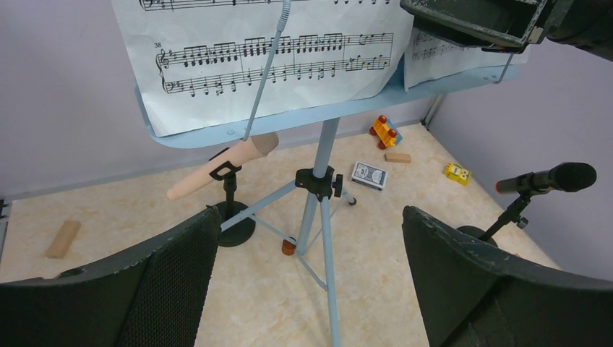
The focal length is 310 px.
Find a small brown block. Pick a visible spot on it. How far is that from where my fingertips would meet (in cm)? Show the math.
Where the fingertips would meet: at (311, 214), depth ≈ 14.9 cm
Small brown block: at (62, 241), depth ≈ 59.7 cm
Ahead = object depth − fingertip depth = 59.7 − 14.9 = 44.8 cm
Right of the fingertips ≈ -48.2 cm
Down from the fingertips ≈ 11.3 cm
Distance = √(ahead² + right² + down²) = √(44.8² + (-48.2)² + 11.3²) = 66.8 cm
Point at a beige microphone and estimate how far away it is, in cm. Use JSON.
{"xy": [254, 148], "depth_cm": 49.8}
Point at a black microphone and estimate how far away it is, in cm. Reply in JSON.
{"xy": [571, 176], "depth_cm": 49.0}
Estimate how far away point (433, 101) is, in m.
1.049
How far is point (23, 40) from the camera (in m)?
0.492
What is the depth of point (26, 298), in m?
0.047
